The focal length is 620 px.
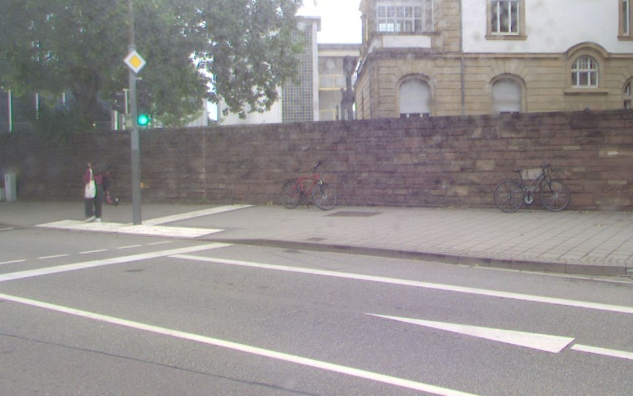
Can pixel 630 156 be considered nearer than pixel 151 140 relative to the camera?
Yes

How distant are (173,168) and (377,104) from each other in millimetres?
13102

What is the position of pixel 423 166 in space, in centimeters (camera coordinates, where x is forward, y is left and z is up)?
(1566, -278, 78)

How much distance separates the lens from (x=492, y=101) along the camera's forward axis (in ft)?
99.3

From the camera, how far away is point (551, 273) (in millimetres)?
8360

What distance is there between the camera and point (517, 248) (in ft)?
31.7

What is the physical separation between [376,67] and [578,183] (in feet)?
57.1

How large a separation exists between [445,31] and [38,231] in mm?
21250

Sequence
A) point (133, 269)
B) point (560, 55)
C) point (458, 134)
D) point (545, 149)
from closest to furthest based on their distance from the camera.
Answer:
point (133, 269) < point (545, 149) < point (458, 134) < point (560, 55)

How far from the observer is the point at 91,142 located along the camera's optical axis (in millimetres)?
21678

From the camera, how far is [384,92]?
2989cm

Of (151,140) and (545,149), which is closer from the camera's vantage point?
(545,149)

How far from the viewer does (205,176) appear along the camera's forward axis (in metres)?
19.3

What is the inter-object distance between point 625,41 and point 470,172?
791 inches

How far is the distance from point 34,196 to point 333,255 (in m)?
16.5

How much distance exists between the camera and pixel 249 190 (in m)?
18.4

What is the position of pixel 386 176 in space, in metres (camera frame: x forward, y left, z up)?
(16.24, -1.86, 0.55)

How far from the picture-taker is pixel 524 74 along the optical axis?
97.7ft

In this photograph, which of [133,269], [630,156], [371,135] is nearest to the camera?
[133,269]

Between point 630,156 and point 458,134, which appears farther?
point 458,134

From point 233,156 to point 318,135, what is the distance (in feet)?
9.75

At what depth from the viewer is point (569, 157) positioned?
1387cm

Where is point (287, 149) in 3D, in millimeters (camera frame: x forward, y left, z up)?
(17663, 773, 1326)
